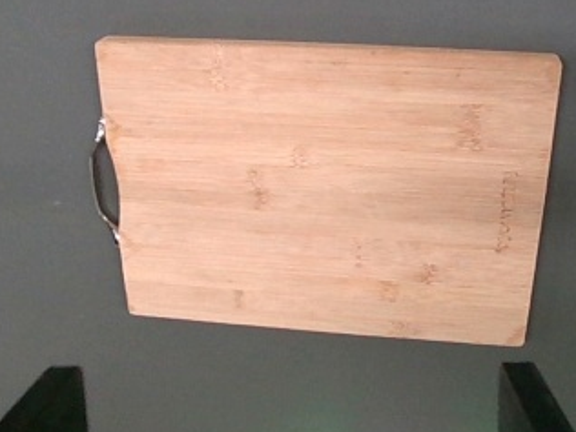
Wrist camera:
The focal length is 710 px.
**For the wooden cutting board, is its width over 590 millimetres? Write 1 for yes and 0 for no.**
0

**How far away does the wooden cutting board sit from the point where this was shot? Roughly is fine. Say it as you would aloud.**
five hundred thirty-four millimetres

